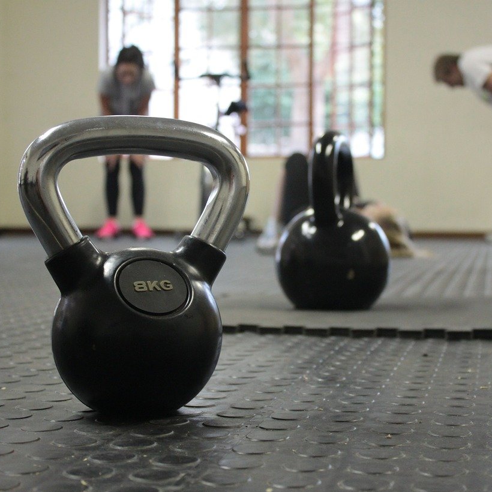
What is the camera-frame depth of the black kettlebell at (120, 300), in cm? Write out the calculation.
Opposite edges: (139, 115), (139, 416)
True span across the view ~ 32.9 cm
Apparent span = 416 - 115 = 301 px
Focal length ~ 840 px
Distance = focal length * true span / apparent span = 840 * 32.9 / 301 = 91.8 cm
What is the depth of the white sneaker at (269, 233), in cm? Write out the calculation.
Opposite edges: (275, 218), (262, 254)
True span across the view ~ 24.0 cm
Apparent span = sqrt((275 - 262)**2 + (254 - 218)**2) = 38 px
Distance = focal length * true span / apparent span = 840 * 24.0 / 38 = 530.5 cm
